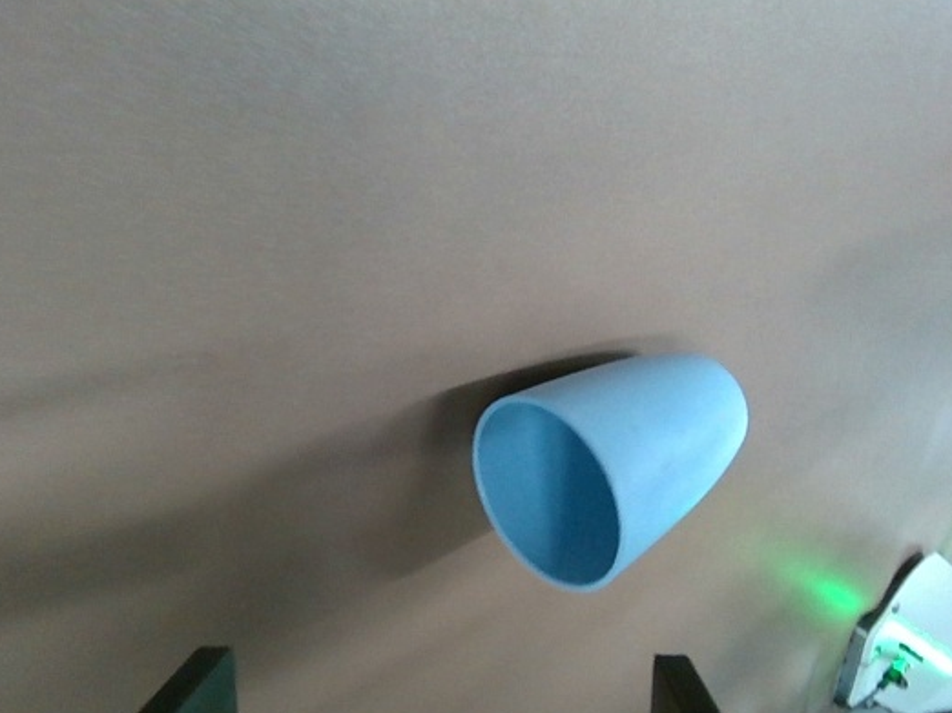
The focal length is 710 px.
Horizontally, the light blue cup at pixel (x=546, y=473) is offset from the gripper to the right.
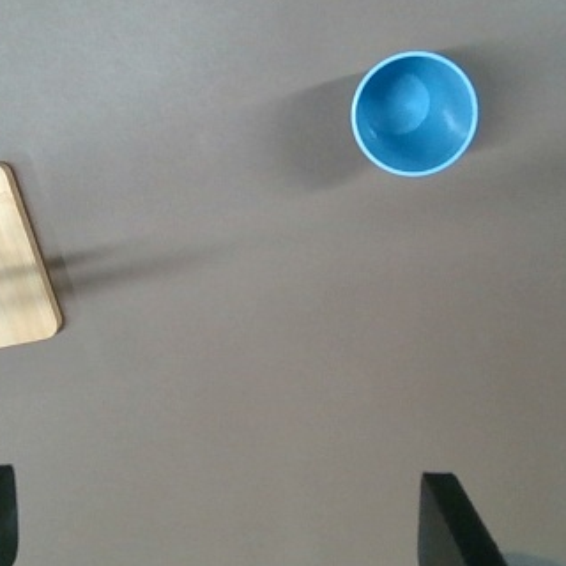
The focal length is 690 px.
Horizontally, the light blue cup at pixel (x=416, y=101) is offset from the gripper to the right.
